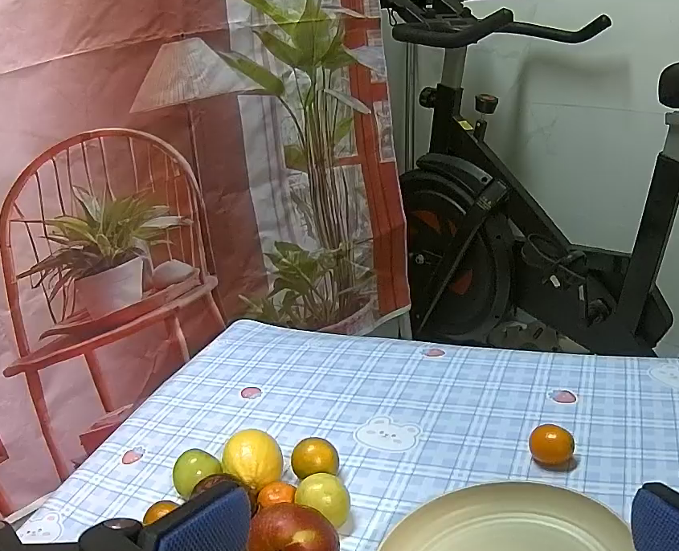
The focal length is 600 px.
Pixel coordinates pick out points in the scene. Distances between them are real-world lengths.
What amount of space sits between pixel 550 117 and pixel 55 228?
46.80 inches

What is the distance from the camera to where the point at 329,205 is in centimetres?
130.6

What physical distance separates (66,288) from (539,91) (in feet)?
3.945

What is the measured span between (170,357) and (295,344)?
0.457 m

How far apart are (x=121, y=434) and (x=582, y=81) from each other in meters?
1.293

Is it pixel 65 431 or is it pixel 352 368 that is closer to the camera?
pixel 352 368

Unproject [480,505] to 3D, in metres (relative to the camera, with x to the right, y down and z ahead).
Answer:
(0.105, 0.176, 0.428)

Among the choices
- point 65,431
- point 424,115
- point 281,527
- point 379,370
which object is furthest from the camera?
point 424,115

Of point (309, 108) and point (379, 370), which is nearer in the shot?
point (379, 370)

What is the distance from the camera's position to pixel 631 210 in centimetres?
137.5

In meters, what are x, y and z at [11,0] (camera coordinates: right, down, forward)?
(-0.551, -0.458, 0.805)

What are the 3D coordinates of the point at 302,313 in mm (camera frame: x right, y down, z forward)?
(-82, 82, 1320)

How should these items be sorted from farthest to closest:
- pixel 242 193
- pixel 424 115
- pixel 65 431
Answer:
1. pixel 424 115
2. pixel 242 193
3. pixel 65 431

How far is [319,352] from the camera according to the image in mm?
749

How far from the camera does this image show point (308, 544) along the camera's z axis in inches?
15.06

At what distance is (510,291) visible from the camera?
139.7 cm

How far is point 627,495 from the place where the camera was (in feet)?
1.398

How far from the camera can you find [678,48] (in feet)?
3.728

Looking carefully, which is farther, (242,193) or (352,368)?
(242,193)

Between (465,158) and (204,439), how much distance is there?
1013 mm

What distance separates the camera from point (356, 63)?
126.8 centimetres

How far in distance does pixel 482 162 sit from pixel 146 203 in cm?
75.2

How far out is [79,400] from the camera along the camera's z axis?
1.025m
